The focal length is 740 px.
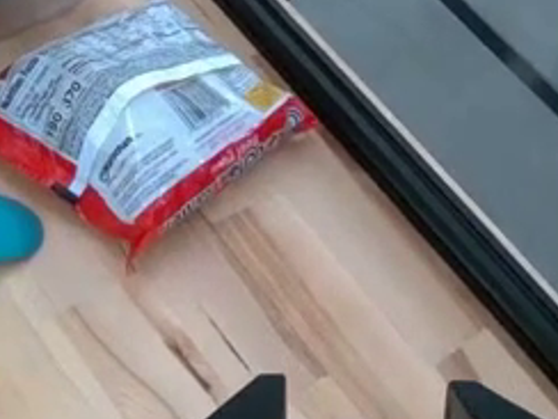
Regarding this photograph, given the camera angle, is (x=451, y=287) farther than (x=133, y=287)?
Yes

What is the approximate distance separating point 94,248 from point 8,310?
4.8 cm

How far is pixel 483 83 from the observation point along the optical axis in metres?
1.972

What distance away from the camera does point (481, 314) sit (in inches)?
14.73

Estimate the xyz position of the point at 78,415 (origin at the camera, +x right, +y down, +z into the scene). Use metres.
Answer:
(-0.079, 0.082, 0.290)

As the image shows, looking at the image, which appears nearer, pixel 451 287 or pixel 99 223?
pixel 99 223

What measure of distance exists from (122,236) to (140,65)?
0.262 ft

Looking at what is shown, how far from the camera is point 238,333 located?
0.331 meters

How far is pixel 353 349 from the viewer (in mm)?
342

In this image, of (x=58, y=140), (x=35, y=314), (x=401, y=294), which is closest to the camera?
(x=35, y=314)

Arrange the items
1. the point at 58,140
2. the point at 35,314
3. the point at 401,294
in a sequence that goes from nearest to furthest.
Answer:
1. the point at 35,314
2. the point at 58,140
3. the point at 401,294

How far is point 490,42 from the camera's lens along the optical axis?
209.1cm

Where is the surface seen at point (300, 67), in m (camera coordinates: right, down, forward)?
(0.012, -0.078, 0.426)

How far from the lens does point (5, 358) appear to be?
297 mm

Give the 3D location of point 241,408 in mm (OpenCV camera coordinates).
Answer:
(-5, 24, 89)

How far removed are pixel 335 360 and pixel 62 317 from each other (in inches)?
4.78

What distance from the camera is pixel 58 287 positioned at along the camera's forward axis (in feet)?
1.054

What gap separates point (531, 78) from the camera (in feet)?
6.700

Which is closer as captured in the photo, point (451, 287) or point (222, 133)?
point (222, 133)

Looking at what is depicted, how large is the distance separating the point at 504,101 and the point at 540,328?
5.534 feet

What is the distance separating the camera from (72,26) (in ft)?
1.365

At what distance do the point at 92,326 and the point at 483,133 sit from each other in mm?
1661

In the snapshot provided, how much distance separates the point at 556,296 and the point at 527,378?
52mm
